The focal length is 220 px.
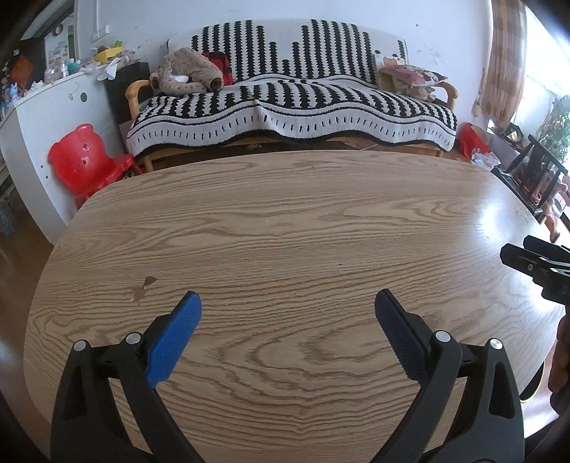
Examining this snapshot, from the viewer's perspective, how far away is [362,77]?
1079 mm

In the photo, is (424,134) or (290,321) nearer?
(290,321)

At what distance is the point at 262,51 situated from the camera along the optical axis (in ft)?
3.226

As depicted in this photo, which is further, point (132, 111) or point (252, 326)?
point (132, 111)

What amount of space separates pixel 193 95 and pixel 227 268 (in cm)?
91.9

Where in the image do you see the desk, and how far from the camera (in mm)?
(285, 221), 295 mm

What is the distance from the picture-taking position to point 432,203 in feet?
1.068

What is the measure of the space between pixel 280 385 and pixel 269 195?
262mm

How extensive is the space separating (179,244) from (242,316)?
13.6 cm

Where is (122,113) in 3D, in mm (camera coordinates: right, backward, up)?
(-1115, -1016, 804)

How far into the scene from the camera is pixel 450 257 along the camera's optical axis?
24.4cm

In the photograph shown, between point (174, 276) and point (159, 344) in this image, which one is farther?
point (174, 276)

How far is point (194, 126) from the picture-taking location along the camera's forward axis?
30.47 inches

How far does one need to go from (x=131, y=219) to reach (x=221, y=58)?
3.874ft

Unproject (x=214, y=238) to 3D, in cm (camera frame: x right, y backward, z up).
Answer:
(-9.4, -27.6, -0.9)

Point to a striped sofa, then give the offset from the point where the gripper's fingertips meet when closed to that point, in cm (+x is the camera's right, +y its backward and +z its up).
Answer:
[292, 107], offset (2.7, -64.4, 52.7)

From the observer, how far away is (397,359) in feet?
0.538

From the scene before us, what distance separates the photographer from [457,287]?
0.691 feet

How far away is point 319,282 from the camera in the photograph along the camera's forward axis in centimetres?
22.9
